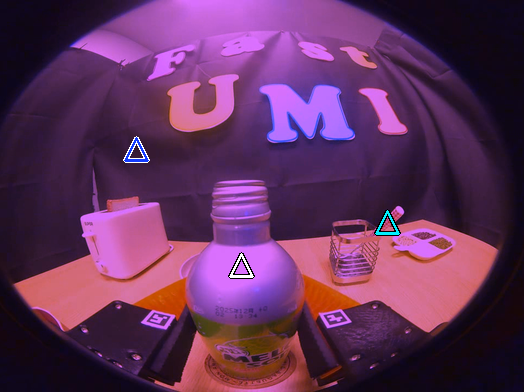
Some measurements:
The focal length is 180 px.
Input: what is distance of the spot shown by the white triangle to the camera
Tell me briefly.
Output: Roughly 7.4 centimetres.
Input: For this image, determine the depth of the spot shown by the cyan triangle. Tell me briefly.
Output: 20.0 centimetres or so.
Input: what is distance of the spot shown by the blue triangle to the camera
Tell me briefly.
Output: 58.7 centimetres or so.
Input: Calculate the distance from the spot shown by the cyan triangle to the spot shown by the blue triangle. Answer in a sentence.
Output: That's roughly 83.4 centimetres.
